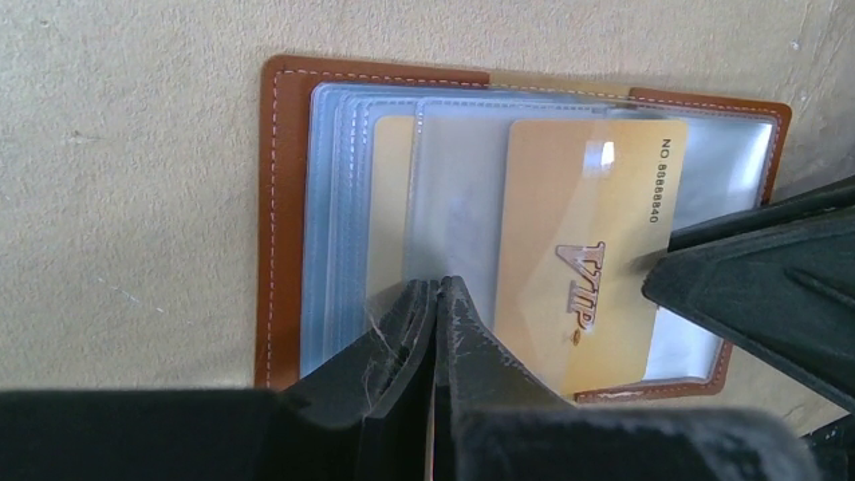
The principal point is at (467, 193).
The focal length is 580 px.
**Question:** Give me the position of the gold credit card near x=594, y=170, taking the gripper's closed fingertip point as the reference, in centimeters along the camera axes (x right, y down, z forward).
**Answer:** [4.2, -3.1, 0.7]

